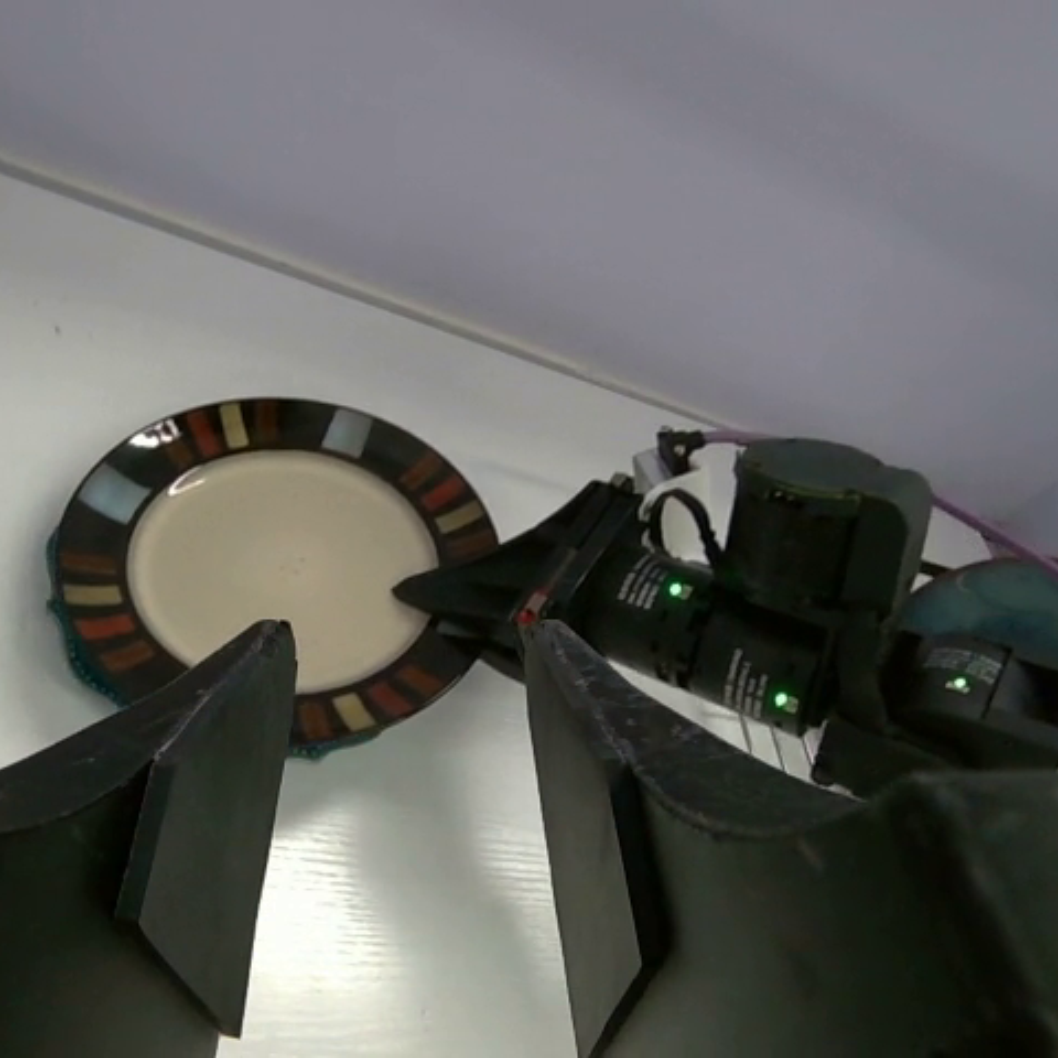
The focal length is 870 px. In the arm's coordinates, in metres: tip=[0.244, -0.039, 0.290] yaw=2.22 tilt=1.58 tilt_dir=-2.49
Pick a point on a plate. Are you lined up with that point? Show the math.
Plate: at (230, 516)
Going straight down, the gripper lands at: (144, 986)
Gap right in the picture ≈ -0.005 m, after correcting for the viewing angle (in raw pixels, the point is right of the landing spot)
Gap up in the picture ≈ 0.221 m
Picture right, in the arm's axes = (cos(yaw), sin(yaw)) = (cos(2.22), sin(2.22)) = (-0.605, 0.797)
Picture up, in the arm's axes = (-sin(yaw), cos(yaw)) = (-0.797, -0.605)
Move = gap right × picture right + gap up × picture up = -0.005 × (-0.605, 0.797) + 0.221 × (-0.797, -0.605) = (-0.173, -0.138) m
New position = tip + move = (0.244, -0.039) + (-0.173, -0.138) = (0.071, -0.177) m
Distance to move = √((-0.173)² + (-0.138)²) = 0.221 m
Lined up (within 0.02 m)? 0.221 ≥ 0.02, so no
